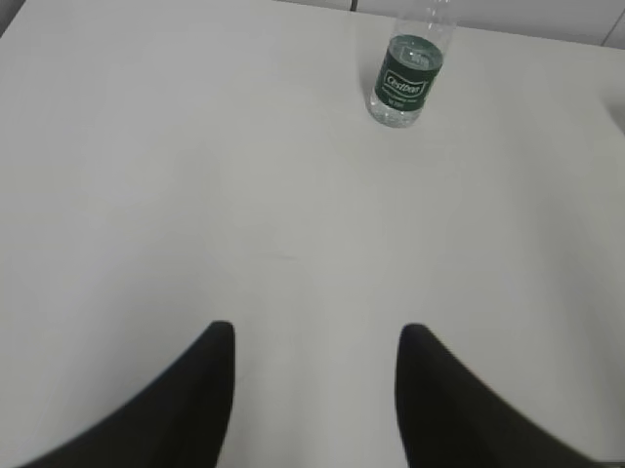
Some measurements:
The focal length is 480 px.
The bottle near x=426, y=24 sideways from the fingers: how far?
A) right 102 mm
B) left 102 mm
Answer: A
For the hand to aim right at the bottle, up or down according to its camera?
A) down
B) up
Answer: B
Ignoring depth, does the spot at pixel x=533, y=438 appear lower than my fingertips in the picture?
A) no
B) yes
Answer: B
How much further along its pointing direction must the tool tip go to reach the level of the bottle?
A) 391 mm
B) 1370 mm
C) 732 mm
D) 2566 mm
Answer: A
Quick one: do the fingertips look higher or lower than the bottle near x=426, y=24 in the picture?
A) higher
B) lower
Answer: B
